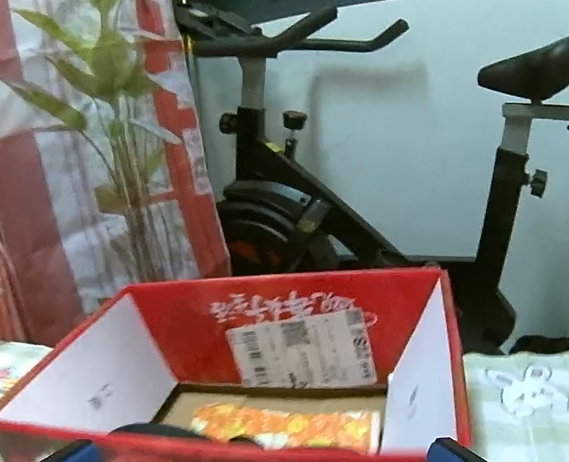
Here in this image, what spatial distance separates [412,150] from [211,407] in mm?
985

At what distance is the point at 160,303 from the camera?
47.2cm

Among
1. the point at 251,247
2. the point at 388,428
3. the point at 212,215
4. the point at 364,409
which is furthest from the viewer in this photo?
the point at 251,247

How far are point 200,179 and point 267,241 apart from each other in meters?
0.226

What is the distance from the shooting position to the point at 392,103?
48.92 inches

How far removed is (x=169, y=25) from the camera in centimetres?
98.7

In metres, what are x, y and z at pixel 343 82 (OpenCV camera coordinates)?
(0.157, -0.403, 1.297)

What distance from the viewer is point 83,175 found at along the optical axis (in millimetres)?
840

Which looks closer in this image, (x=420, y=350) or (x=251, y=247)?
(x=420, y=350)

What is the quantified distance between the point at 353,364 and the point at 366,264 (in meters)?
0.676

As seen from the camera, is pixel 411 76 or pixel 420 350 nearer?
pixel 420 350

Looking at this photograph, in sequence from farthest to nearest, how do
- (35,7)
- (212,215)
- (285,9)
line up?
1. (285,9)
2. (212,215)
3. (35,7)

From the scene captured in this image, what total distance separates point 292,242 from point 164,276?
1.013 feet

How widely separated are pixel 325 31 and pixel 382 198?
1.579 ft

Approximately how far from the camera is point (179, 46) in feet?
3.324

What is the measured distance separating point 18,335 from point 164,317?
1.351 feet

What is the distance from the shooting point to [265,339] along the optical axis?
0.454 metres

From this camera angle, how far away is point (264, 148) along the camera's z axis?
3.729 ft

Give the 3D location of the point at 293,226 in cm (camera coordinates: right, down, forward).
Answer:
(2.0, -1.1, 114.1)

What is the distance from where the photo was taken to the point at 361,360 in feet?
1.430

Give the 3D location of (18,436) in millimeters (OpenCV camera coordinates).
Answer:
(-170, 125, 265)

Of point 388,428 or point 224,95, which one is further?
point 224,95

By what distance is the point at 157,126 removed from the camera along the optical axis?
978 millimetres
